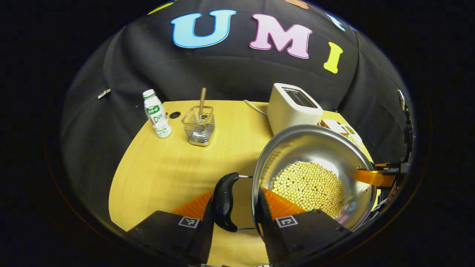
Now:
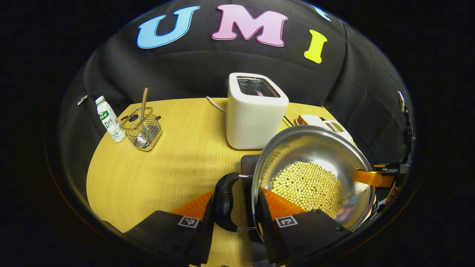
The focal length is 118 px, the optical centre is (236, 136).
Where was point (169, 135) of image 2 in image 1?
[221, 132]
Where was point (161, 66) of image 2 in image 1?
[199, 68]
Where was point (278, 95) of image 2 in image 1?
[315, 106]
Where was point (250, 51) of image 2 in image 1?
[281, 62]
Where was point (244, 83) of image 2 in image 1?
[287, 93]
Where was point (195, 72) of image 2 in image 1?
[234, 76]
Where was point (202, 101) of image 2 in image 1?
[242, 104]
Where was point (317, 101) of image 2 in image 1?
[333, 107]
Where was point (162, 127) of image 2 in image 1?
[211, 125]
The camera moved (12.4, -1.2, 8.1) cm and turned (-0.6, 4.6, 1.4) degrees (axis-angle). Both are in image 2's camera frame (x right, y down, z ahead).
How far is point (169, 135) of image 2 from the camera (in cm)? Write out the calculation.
Same point in image 1: (221, 132)
Lens distortion: too large to triangulate
Depth ≈ 32.6 cm
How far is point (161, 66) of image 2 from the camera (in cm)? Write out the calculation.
Same point in image 1: (199, 68)
Lens distortion: too large to triangulate
Depth ≈ 38.3 cm
